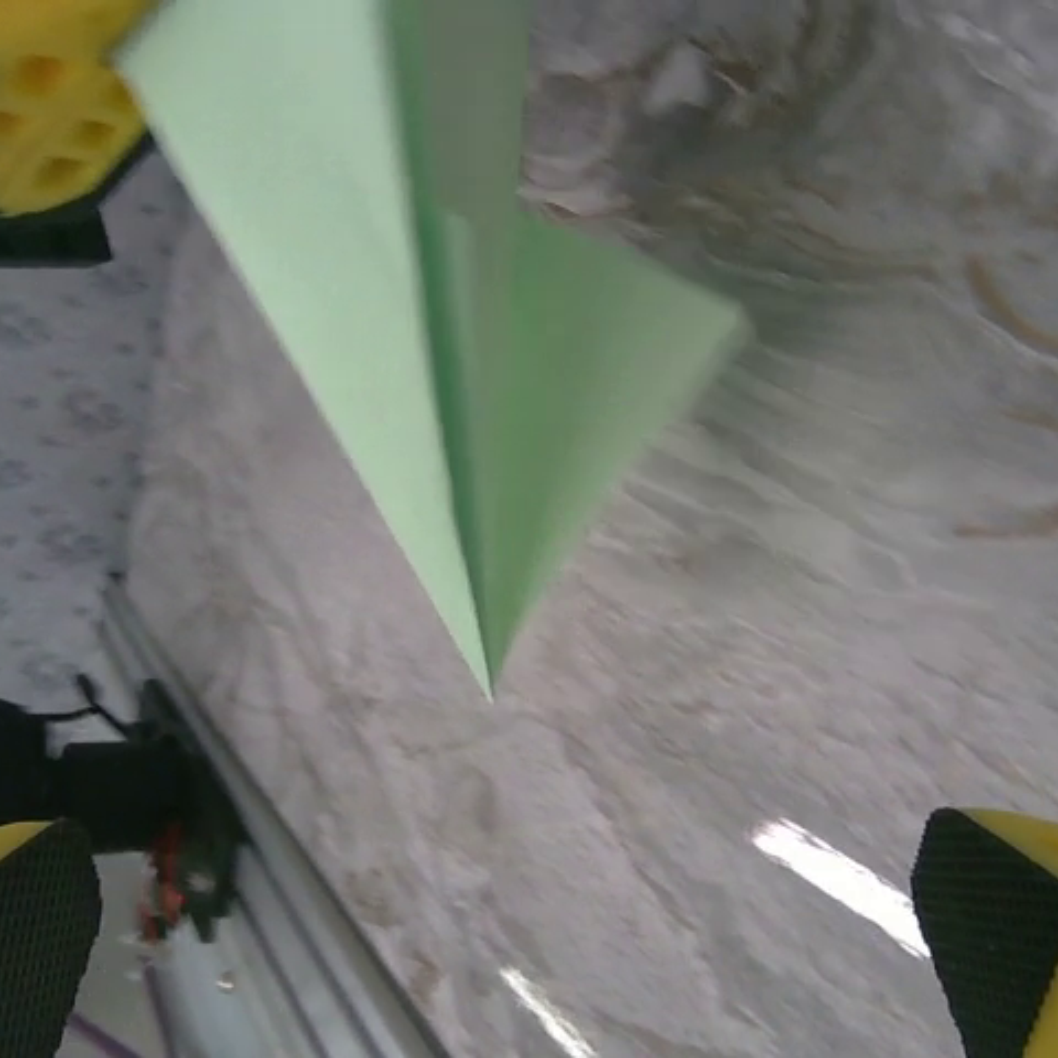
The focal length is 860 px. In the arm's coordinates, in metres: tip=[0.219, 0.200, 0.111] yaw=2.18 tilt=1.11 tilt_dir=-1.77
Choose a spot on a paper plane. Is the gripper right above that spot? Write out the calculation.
Paper plane: at (516, 375)
Spot straight below the gripper: (968, 810)
Error right in the image ≈ -0.045 m
Error up in the image ≈ 0.084 m
Image right, in the arm's axes = (cos(yaw), sin(yaw)) = (cos(2.18), sin(2.18)) = (-0.572, 0.820)
Image up, in the arm's axes = (-sin(yaw), cos(yaw)) = (-0.820, -0.572)
Move = error right · image right + error up · image up = -0.045 · (-0.572, 0.820) + 0.084 · (-0.820, -0.572) = (-0.043, -0.085) m
Target = tip + move = (0.219, 0.200) + (-0.043, -0.085) = (0.176, 0.115) m
Distance to move = √((-0.043)² + (-0.085)²) = 0.095 m
Lined up (within 0.02 m)? 0.095 ≥ 0.02, so no
